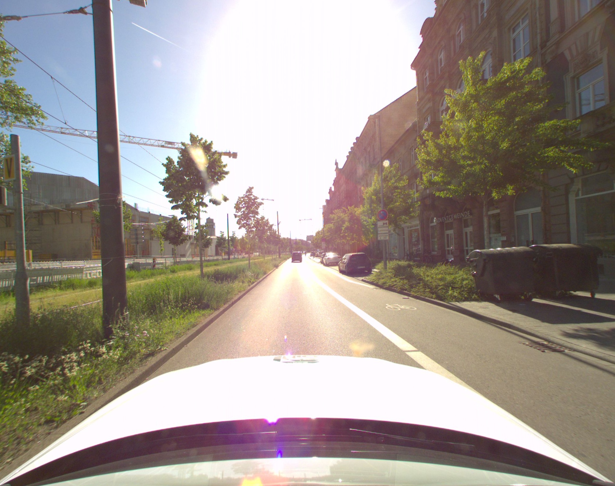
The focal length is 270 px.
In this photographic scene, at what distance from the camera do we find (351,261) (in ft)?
61.6

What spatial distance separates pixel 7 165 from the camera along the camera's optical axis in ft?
13.7

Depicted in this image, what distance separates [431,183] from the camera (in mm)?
10818

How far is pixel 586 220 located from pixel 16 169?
1786 cm

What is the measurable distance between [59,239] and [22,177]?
53.1 m

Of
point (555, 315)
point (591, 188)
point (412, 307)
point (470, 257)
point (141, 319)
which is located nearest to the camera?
point (141, 319)

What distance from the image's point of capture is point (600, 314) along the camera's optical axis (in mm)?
5866

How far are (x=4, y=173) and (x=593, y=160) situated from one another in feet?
51.1

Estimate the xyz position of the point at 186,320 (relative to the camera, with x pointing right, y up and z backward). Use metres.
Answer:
(-2.69, -1.68, -5.89)

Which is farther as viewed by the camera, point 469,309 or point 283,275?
point 283,275

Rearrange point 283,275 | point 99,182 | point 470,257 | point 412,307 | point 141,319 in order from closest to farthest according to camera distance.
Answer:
point 141,319, point 99,182, point 412,307, point 470,257, point 283,275

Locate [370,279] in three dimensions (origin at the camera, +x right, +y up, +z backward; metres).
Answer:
(3.11, -1.83, -13.81)

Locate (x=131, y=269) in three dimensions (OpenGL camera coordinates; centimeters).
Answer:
(-1502, -222, -2244)

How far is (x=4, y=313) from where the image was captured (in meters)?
7.85

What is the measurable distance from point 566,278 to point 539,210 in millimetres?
7689

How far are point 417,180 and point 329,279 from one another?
7167 mm

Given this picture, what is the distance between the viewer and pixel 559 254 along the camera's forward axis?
24.7 feet

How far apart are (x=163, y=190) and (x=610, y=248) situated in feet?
52.3

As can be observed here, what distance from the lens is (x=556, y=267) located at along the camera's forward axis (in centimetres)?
752

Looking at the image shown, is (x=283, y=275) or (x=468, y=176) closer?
(x=468, y=176)

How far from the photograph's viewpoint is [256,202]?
1930 cm

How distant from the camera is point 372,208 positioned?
19.7 metres

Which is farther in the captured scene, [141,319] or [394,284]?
[394,284]
